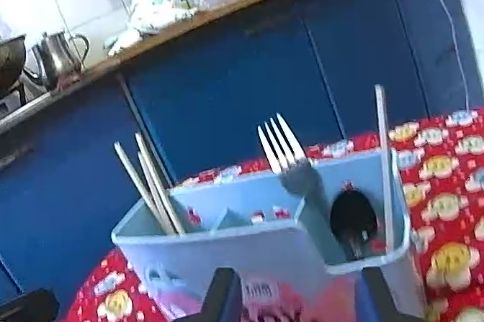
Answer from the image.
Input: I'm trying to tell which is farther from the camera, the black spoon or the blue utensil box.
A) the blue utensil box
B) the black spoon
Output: B) the black spoon
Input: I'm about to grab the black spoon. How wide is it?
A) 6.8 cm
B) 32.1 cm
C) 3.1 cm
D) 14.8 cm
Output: C) 3.1 cm
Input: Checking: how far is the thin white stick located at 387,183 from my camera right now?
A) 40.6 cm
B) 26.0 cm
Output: B) 26.0 cm
